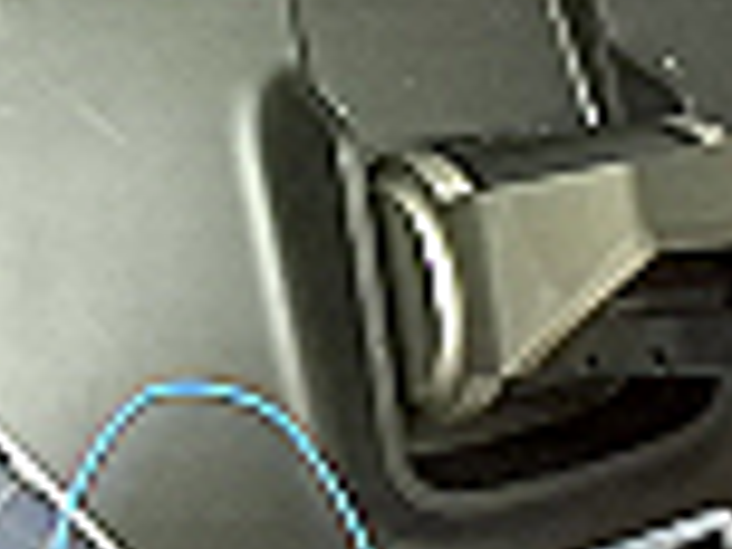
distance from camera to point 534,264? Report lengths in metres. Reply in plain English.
Point 534,264 has a depth from the camera of 0.310 metres.
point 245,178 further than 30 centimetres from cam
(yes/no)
yes
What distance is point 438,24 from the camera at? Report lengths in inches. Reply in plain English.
The camera sees point 438,24 at a depth of 19.5 inches.
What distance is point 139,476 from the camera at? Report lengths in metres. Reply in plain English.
Measured from the camera, point 139,476 is 0.370 metres away.
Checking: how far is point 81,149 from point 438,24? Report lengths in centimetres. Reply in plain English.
Straight-line distance, point 81,149 to point 438,24: 22.0 centimetres.
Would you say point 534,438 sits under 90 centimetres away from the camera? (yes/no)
yes
